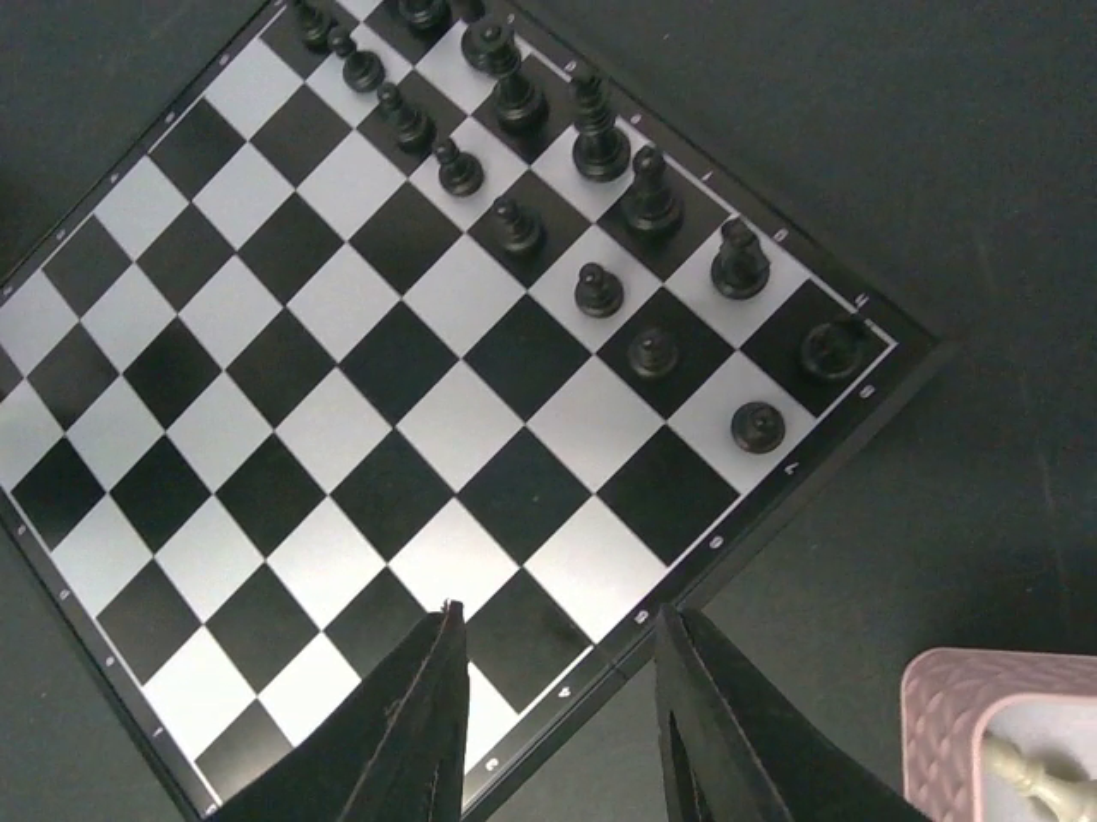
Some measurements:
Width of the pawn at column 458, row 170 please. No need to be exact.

15 mm

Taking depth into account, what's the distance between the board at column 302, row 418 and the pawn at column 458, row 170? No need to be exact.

101 mm

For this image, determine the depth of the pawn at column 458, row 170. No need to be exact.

227 mm

